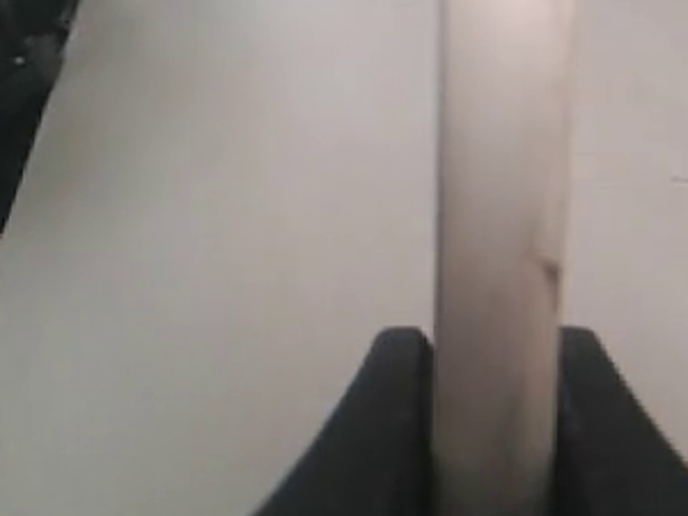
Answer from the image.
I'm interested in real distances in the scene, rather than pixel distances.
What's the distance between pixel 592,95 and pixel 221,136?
28.6 cm
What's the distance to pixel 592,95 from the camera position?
52.5 cm
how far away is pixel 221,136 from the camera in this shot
73.3 cm
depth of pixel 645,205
43.1 cm
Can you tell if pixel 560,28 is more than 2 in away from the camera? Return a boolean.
true
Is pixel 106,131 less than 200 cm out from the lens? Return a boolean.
true
